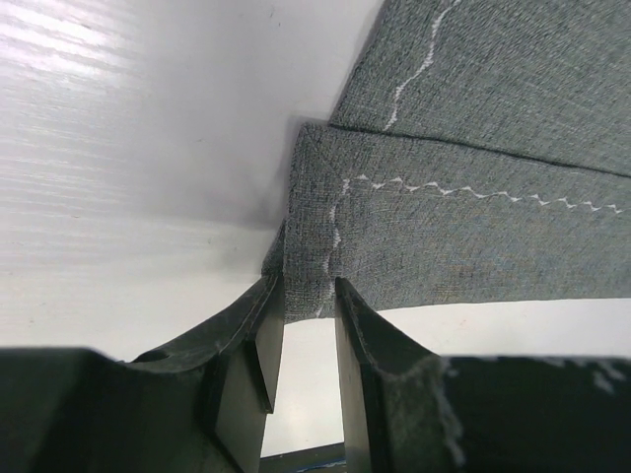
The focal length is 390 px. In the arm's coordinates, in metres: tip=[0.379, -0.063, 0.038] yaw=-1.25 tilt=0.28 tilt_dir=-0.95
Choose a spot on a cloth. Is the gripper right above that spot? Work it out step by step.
Cloth: at (463, 177)
Going straight down, the gripper lands at: (294, 238)
Gap right in the image ≈ 0.079 m
Gap up in the image ≈ 0.014 m
Image right, in the arm's axes = (cos(yaw), sin(yaw)) = (cos(-1.25), sin(-1.25)) = (0.315, -0.949)
Image up, in the arm's axes = (-sin(yaw), cos(yaw)) = (0.949, 0.315)
Move = gap right × image right + gap up × image up = 0.079 × (0.315, -0.949) + 0.014 × (0.949, 0.315) = (0.038, -0.071) m
Goal = tip + move = (0.379, -0.063) + (0.038, -0.071) = (0.417, -0.134) m
Length of the move = √(0.038² + (-0.071)²) = 0.081 m
Lined up (within 0.02 m)? 0.081 ≥ 0.02, so no
